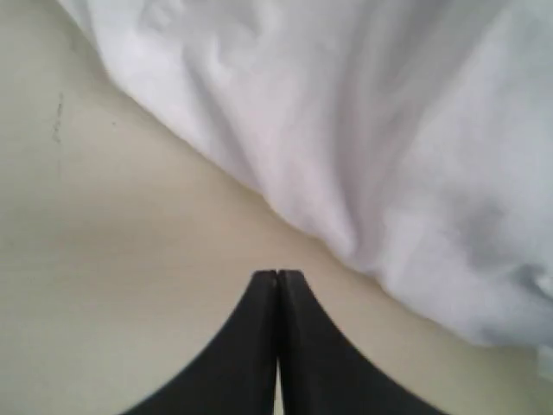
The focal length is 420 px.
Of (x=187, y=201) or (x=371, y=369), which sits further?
(x=187, y=201)

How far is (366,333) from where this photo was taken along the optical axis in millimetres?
217

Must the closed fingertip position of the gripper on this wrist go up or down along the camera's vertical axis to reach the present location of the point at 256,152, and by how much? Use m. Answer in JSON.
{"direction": "up", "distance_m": 0.047}

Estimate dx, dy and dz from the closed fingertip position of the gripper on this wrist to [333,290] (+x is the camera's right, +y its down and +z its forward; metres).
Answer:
(0.028, 0.019, 0.093)

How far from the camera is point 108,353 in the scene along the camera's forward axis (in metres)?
0.251

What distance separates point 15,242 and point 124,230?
71 mm

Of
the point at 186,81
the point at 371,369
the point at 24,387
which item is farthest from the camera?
the point at 24,387

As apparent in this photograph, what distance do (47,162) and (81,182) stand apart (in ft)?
0.073

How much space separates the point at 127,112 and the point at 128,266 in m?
0.088

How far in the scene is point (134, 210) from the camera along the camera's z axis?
0.744 ft

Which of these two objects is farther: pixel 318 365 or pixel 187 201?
pixel 187 201

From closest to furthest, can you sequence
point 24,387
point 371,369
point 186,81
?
point 371,369 → point 186,81 → point 24,387

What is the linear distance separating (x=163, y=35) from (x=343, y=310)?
15.4 cm

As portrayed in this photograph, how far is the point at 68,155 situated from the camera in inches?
8.96

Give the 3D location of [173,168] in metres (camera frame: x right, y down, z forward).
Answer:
(-0.051, -0.010, 0.211)

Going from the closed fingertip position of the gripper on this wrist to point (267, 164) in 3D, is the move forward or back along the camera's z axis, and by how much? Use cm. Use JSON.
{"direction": "forward", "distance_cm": 6.7}

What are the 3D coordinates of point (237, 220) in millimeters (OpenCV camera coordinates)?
(-19, 16, 213)

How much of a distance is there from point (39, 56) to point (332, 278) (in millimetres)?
178

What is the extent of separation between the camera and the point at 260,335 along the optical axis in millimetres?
82

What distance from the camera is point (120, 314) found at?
0.247m

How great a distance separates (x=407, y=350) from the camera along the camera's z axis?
0.214 meters

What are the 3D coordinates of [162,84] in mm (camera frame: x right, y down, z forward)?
(-49, -46, 187)

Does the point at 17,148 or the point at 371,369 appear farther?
the point at 17,148

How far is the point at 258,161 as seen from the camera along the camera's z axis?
0.187m

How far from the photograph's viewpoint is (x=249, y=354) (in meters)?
0.075

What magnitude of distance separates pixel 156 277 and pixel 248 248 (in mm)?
60

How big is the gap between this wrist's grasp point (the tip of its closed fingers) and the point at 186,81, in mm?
110
